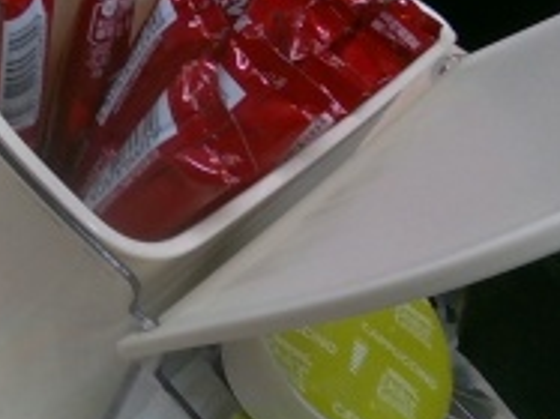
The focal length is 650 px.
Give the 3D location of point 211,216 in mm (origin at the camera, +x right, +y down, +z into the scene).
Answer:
(-13, 1, 124)

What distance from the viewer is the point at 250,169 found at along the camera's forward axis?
0.412ft

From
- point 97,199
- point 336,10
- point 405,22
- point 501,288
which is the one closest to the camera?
point 501,288

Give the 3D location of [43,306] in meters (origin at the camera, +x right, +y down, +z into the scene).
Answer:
(-0.050, 0.021, 0.131)

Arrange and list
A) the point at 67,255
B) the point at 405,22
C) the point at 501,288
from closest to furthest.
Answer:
the point at 501,288
the point at 67,255
the point at 405,22

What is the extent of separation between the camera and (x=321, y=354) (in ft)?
0.46

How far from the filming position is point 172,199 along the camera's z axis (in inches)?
4.94

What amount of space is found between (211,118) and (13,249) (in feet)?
0.16

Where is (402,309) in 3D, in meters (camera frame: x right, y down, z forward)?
(0.028, 0.024, 0.163)

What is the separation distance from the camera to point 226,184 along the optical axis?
12.3 cm

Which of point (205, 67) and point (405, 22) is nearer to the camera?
point (205, 67)

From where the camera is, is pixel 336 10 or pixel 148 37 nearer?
pixel 148 37

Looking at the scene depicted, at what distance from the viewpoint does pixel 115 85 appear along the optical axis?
15.0cm

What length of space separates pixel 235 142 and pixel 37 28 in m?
0.04

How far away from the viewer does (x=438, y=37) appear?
0.710 feet

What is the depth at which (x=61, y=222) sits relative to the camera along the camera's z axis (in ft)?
0.36

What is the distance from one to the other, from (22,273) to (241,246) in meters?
0.05

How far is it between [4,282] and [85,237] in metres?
0.04

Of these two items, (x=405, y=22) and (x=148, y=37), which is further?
(x=405, y=22)

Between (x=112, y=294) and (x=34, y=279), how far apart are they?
0.084 ft

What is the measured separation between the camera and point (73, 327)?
0.13 m

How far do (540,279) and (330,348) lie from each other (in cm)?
6.5

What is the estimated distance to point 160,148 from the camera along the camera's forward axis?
125 millimetres
